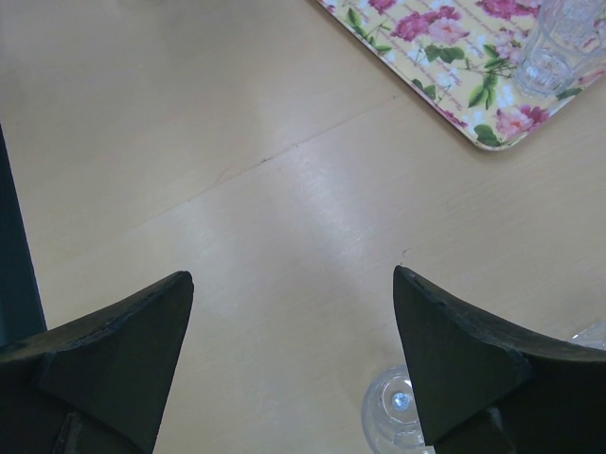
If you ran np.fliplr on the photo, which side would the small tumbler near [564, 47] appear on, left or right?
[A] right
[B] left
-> B
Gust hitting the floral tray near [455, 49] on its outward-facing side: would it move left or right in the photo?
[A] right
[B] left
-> B
